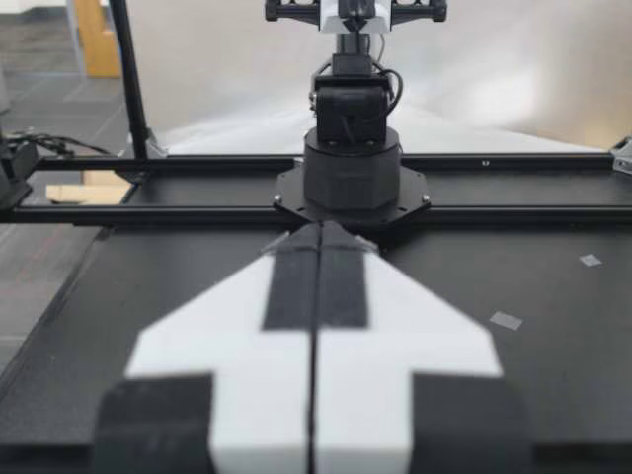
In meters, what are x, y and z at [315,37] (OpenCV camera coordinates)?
(0.004, -0.340, 1.020)

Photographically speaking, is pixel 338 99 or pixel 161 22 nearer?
pixel 338 99

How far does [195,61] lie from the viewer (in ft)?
3.410

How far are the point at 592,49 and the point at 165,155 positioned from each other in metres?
0.713

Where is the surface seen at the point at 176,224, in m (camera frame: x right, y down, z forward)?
(-0.180, -0.028, 0.832)

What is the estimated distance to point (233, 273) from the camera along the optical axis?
72.2 centimetres

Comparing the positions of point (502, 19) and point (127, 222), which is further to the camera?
point (502, 19)

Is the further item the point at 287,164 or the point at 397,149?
the point at 287,164

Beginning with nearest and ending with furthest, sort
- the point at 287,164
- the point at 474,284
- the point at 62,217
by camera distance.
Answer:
the point at 474,284, the point at 62,217, the point at 287,164

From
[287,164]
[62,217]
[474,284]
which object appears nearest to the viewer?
[474,284]

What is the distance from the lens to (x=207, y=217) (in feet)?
2.718

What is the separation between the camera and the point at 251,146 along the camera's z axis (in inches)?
41.14

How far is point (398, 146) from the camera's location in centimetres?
75.6

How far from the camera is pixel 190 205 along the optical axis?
2.742 feet

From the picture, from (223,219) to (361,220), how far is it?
0.196 meters

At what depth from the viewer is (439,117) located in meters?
1.104

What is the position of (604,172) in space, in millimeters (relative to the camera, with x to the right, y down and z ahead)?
(438, -111, 941)

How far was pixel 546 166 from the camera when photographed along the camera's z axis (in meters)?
0.952

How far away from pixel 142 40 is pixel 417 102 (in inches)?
18.53

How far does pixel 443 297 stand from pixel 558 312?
11.5 cm

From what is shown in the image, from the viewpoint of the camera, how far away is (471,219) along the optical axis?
0.803m

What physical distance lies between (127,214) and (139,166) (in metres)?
0.192

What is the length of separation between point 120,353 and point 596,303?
483 millimetres
